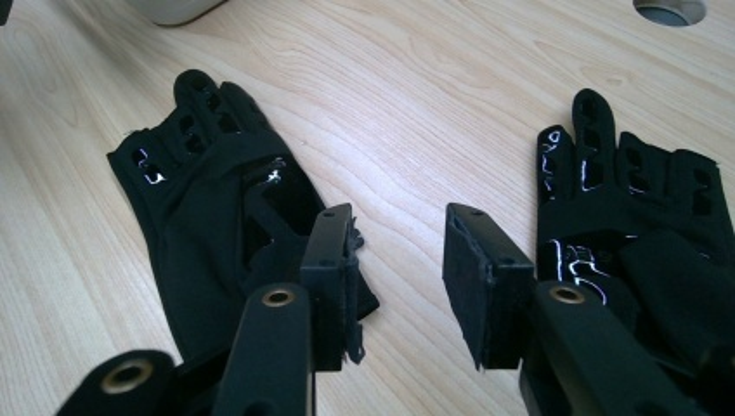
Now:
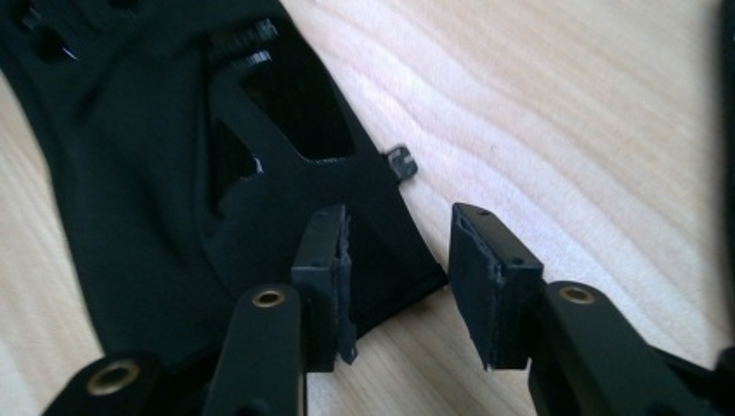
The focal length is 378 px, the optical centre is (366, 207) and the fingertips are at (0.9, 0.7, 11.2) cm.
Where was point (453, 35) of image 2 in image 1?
[388, 163]
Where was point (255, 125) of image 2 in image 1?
[270, 218]
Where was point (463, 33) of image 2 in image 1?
[394, 161]
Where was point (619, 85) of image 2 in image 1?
[484, 191]
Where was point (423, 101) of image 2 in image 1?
[370, 202]
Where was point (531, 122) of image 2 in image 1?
[433, 213]
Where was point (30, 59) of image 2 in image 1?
[140, 182]
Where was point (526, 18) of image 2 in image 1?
[432, 152]
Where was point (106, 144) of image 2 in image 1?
[186, 234]
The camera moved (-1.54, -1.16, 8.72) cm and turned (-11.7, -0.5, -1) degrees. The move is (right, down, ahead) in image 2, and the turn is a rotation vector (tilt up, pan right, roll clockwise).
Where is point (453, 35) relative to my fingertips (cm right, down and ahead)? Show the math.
Same point in image 1: (388, 163)
Lens distortion: small
Without the rotation = (388, 163) rotated by (11.7, 0.5, 1) degrees = (394, 82)
Disparity in x = 394 - 453 = -59 px
Pixels from centre = 394 - 366 = 28 px
Depth = (focal length × move right - pixels from centre × move ahead) / disparity = (378 × (-1.54) - 28 × 8.72) / (-59) = (-582.12 - 244.16) / (-59) = -826.28 / (-59) = 14.0 cm
Right of the camera = (x - centre x) × depth / focal length = (453 - 366) × 14.0 / 378 = 3.2 cm
Down from the camera = (y - centre y) × depth / focal length = (35 - 207) × 14.0 / 378 = -6.4 cm
Offset = (right, down, depth) - fingertips = (3.2, -6.4, 14.0) - (0.9, 0.7, 11.2) = (2.3, -7.1, 2.8) cm
Between the fingers? no
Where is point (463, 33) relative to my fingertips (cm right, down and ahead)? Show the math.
Same point in image 1: (394, 161)
Lens distortion: small
Without the rotation = (394, 161) rotated by (11.7, 0.5, 1) degrees = (400, 80)
Disparity in x = 400 - 463 = -63 px
Pixels from centre = 400 - 366 = 34 px
Depth = (focal length × move right - pixels from centre × move ahead) / disparity = (378 × (-1.54) - 34 × 8.72) / (-63) = (-582.12 - 296.48) / (-63) = -878.6 / (-63) = 13.9 cm
Right of the camera = (x - centre x) × depth / focal length = (463 - 366) × 13.9 / 378 = 3.6 cm
Down from the camera = (y - centre y) × depth / focal length = (33 - 207) × 13.9 / 378 = -6.4 cm
Offset = (right, down, depth) - fingertips = (3.6, -6.4, 13.9) - (0.9, 0.7, 11.2) = (2.7, -7.1, 2.7) cm
Between the fingers? no
